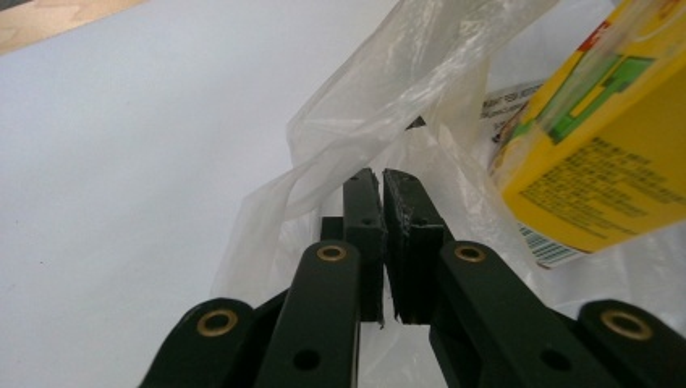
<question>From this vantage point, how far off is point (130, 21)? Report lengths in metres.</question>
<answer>0.182 metres</answer>
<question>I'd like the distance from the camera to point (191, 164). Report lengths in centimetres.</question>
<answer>15.0 centimetres</answer>
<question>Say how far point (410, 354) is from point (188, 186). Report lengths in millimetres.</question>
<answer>110 millimetres</answer>
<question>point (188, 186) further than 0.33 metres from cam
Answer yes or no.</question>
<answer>No</answer>
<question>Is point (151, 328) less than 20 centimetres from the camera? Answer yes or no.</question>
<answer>Yes</answer>
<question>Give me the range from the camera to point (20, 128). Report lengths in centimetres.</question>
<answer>14.7 centimetres</answer>
